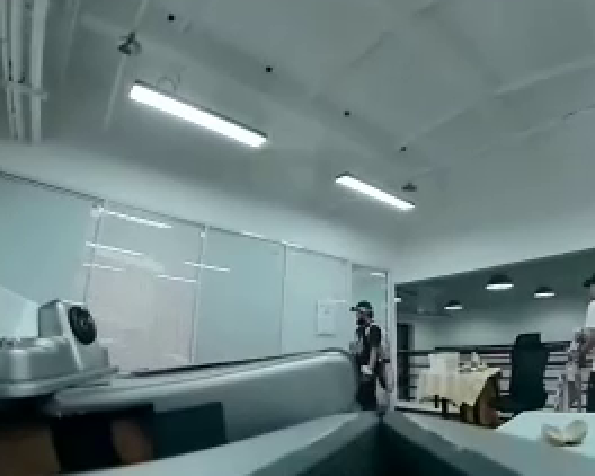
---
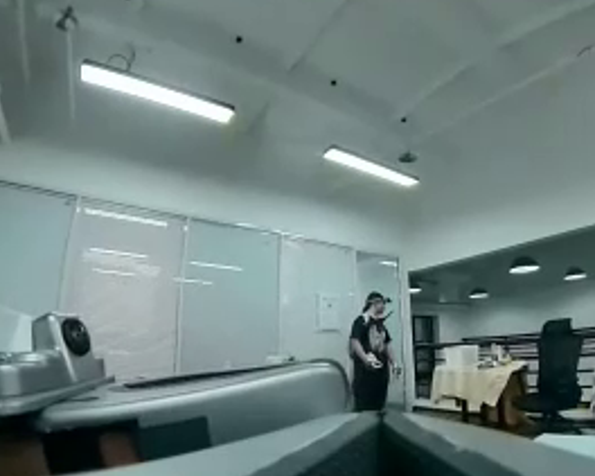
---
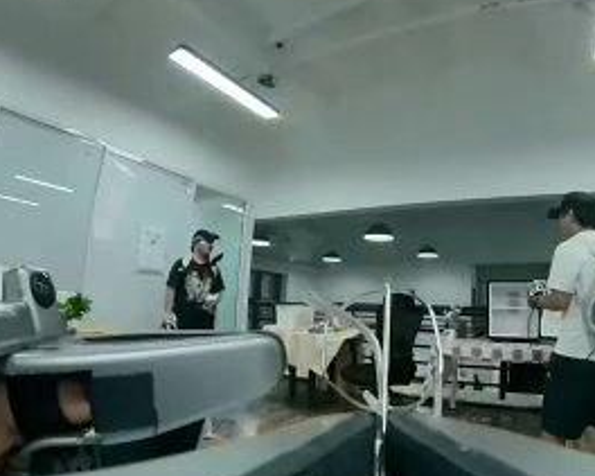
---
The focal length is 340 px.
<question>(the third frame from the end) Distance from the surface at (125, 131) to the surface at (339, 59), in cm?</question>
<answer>237 cm</answer>
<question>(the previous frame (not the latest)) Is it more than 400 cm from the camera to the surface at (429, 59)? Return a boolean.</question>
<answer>False</answer>
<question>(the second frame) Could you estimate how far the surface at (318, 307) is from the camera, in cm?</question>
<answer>405 cm</answer>
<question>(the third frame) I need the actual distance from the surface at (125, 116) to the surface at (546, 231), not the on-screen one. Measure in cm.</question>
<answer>617 cm</answer>
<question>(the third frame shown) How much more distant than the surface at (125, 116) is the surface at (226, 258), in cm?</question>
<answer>110 cm</answer>
